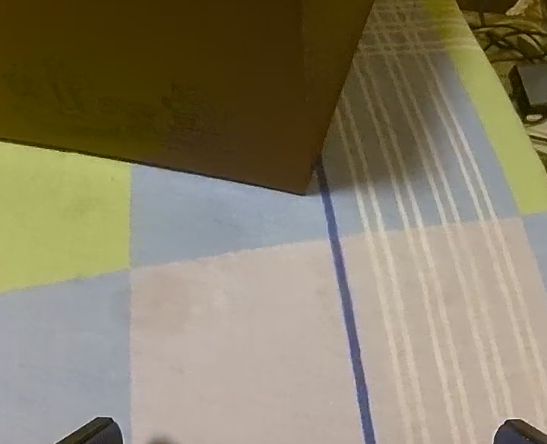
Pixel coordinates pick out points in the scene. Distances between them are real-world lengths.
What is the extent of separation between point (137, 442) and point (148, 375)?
0.074ft

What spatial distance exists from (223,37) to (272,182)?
2.61 inches

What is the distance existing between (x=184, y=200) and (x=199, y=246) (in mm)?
22

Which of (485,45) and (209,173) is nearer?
(209,173)

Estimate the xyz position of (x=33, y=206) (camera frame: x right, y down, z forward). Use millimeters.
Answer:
(-100, -8, 223)

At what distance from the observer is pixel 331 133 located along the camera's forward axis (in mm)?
231

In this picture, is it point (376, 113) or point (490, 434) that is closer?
point (490, 434)

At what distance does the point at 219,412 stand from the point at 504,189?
13.6 centimetres

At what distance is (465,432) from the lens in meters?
0.160

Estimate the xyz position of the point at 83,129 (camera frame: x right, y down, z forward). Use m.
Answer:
(-0.076, -0.038, 0.218)

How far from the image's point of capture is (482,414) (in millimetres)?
162

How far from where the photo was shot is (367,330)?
182mm

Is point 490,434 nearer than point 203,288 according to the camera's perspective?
Yes

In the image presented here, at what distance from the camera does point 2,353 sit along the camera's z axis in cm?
18.7

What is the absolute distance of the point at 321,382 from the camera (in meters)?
0.173

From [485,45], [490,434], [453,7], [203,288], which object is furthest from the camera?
[485,45]

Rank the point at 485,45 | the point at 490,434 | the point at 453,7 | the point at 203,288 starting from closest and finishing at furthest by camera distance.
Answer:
1. the point at 490,434
2. the point at 203,288
3. the point at 453,7
4. the point at 485,45

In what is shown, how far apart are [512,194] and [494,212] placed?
0.52 inches

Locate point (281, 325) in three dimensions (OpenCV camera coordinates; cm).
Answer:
(0.3, 3.4, 18.5)

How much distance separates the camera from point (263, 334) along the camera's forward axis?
18.4cm

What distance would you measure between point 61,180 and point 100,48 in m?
0.073

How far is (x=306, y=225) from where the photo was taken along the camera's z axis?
0.677ft

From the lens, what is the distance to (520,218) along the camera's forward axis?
0.202 metres
